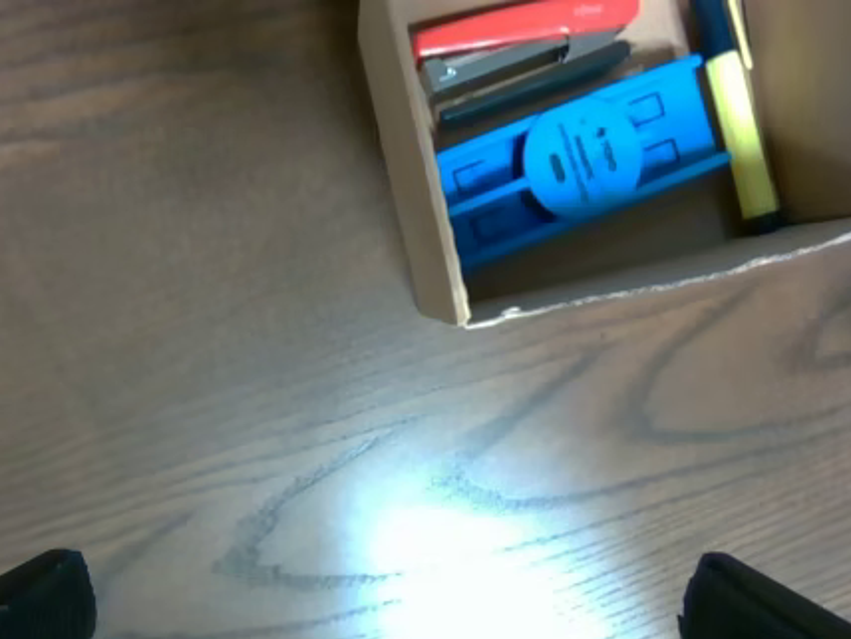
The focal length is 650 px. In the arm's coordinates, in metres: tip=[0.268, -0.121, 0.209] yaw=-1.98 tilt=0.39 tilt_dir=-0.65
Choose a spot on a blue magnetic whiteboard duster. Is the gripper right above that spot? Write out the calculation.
Blue magnetic whiteboard duster: pixel (587, 158)
Going straight down, the gripper lands at: (336, 393)
Gap right in the image: about 0.108 m
Gap up in the image: about 0.109 m
Image right, in the arm's axes = (cos(yaw), sin(yaw)) = (cos(-1.98), sin(-1.98)) = (-0.398, -0.917)
Image up, in the arm's axes = (-sin(yaw), cos(yaw)) = (0.917, -0.398)
Move = gap right * image right + gap up * image up = 0.108 * (-0.398, -0.917) + 0.109 * (0.917, -0.398) = (0.057, -0.142) m
New position = tip + move = (0.268, -0.121) + (0.057, -0.142) = (0.325, -0.263) m
Length of the move = sqrt(0.057^2 + (-0.142)^2) = 0.153 m
Lined up (within 0.02 m)? 0.153 >= 0.02, so no
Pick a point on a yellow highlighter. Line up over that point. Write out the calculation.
Yellow highlighter: pixel (724, 60)
Going straight down, the gripper lands at: (336, 393)
Gap right in the image: about 0.173 m
Gap up in the image: about 0.156 m
Image right, in the arm's axes = (cos(yaw), sin(yaw)) = (cos(-1.98), sin(-1.98)) = (-0.398, -0.917)
Image up, in the arm's axes = (-sin(yaw), cos(yaw)) = (0.917, -0.398)
Move = gap right * image right + gap up * image up = 0.173 * (-0.398, -0.917) + 0.156 * (0.917, -0.398) = (0.074, -0.221) m
New position = tip + move = (0.268, -0.121) + (0.074, -0.221) = (0.342, -0.342) m
Length of the move = sqrt(0.074^2 + (-0.221)^2) = 0.233 m
Lined up already (within 0.02 m)? 0.233 >= 0.02, so no
